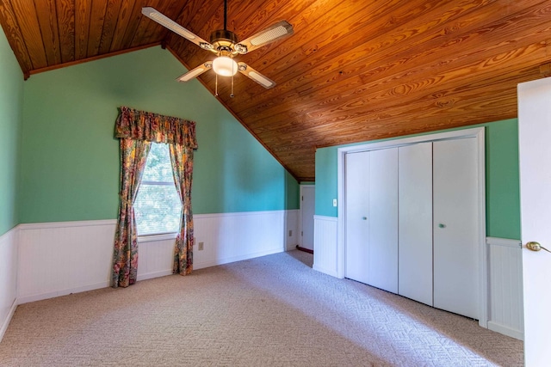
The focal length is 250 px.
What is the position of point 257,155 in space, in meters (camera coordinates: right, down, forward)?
(-0.33, -0.53, 4.79)

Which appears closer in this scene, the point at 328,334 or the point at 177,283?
the point at 328,334

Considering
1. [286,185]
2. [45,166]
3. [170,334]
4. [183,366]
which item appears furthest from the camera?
[286,185]

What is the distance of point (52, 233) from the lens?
2.91 m

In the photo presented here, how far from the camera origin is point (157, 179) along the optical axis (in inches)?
144

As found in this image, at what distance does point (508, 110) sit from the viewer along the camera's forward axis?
7.46 feet

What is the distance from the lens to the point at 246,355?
1.98 m

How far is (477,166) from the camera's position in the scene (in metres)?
2.54

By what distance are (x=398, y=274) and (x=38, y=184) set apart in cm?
433

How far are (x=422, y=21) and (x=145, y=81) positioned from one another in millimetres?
3321

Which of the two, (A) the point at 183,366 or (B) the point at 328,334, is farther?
(B) the point at 328,334

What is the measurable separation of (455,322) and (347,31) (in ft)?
9.64

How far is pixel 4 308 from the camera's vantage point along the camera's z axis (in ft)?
7.32

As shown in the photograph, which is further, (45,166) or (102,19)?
(45,166)

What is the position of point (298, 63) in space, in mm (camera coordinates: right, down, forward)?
(246, -1297, 2744)

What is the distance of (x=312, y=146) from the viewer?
417 centimetres

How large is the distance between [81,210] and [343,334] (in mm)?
3230

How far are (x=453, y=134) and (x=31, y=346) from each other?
426cm

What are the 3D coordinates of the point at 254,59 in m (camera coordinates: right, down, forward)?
(-0.25, -1.46, 3.00)

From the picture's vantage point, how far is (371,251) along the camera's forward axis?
3.45 m

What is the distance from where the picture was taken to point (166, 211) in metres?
3.72

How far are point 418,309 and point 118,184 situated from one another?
154 inches

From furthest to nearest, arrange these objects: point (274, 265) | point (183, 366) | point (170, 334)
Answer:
1. point (274, 265)
2. point (170, 334)
3. point (183, 366)
